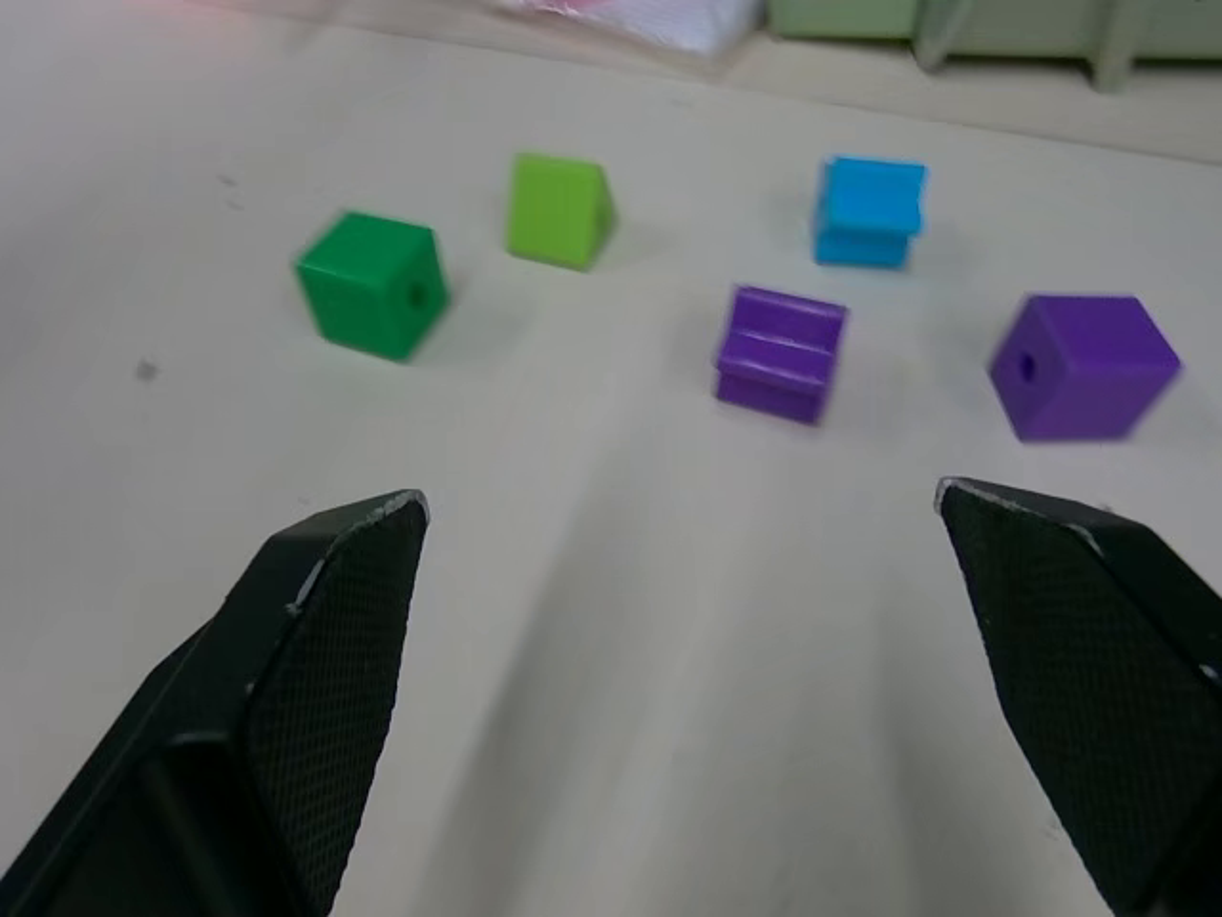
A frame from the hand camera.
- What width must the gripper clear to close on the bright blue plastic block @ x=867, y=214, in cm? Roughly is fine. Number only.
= 3
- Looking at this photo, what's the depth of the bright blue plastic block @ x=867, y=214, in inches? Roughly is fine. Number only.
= 9
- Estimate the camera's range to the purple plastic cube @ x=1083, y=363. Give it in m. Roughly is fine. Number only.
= 0.18
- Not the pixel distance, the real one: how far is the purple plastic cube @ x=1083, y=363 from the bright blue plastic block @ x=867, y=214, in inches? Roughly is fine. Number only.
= 3
